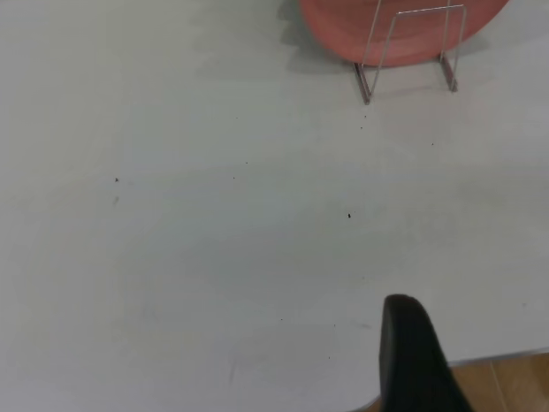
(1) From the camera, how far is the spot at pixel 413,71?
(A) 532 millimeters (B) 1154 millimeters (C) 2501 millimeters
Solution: A
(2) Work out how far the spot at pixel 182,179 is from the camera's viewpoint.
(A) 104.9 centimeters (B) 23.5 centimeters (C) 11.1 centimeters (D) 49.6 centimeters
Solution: D
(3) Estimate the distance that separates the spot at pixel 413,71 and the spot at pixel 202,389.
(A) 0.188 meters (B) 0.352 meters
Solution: B
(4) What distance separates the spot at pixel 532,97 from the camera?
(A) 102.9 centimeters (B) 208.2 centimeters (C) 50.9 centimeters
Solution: C
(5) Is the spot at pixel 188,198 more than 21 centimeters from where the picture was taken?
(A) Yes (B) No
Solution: A
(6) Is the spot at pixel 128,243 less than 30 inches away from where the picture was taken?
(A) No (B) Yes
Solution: B
